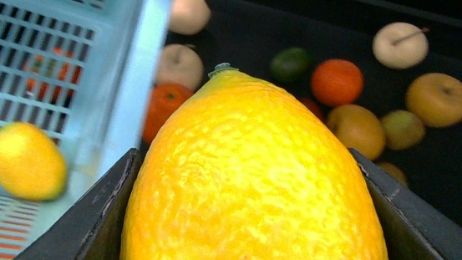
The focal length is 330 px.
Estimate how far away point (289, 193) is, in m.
0.064
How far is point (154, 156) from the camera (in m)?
0.076
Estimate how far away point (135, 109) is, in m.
0.198
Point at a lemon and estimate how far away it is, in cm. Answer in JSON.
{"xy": [254, 167], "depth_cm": 6.5}
